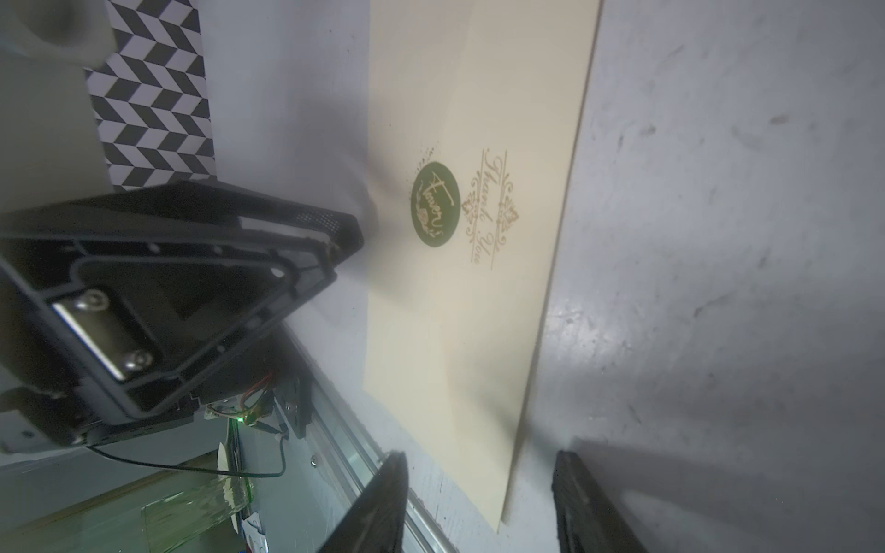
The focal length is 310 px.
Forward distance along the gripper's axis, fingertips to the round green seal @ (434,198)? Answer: 6.0 centimeters
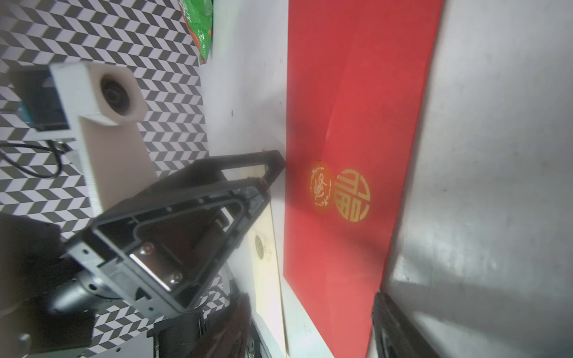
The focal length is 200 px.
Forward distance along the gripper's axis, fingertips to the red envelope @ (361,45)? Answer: 4.3 centimeters
